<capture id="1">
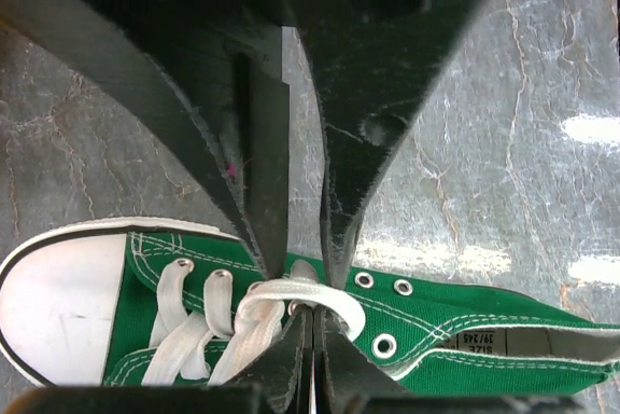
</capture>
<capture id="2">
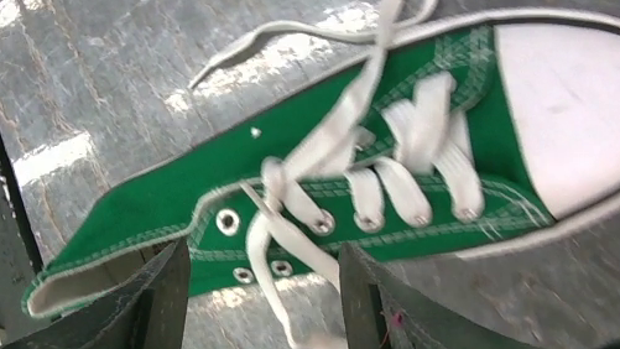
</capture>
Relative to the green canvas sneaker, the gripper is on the left.
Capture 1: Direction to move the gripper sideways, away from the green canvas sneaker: right.
